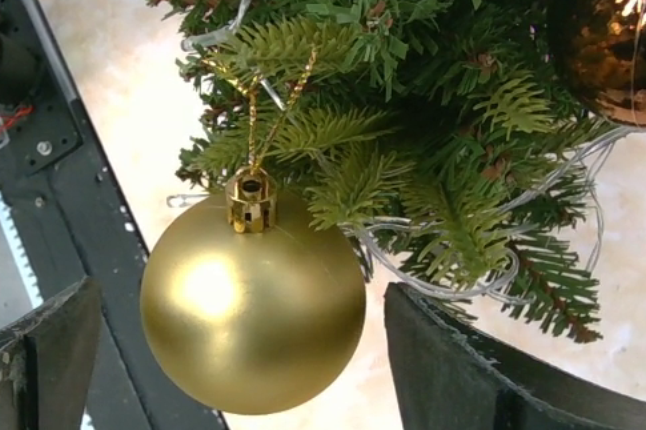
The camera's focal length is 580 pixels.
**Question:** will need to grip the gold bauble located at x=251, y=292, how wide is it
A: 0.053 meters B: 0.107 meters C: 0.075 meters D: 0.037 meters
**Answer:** A: 0.053 meters

